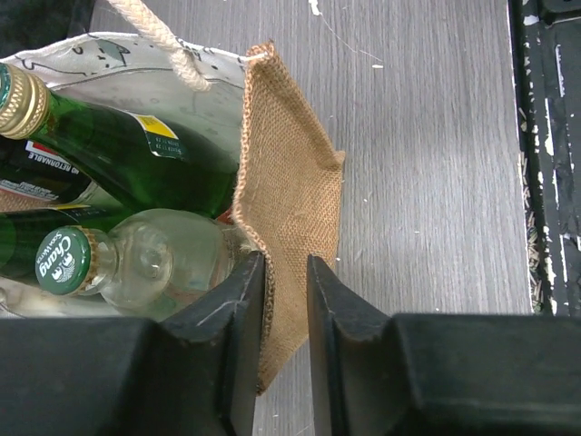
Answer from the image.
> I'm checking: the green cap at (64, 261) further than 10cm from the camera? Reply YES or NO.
YES
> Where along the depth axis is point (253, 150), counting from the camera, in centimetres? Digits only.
14.5
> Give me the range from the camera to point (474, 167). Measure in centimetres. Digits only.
25.4
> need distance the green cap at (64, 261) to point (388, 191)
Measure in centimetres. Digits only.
21.3
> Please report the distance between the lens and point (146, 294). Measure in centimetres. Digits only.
16.2
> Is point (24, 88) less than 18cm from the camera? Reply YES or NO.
YES
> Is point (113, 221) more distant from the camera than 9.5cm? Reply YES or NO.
YES
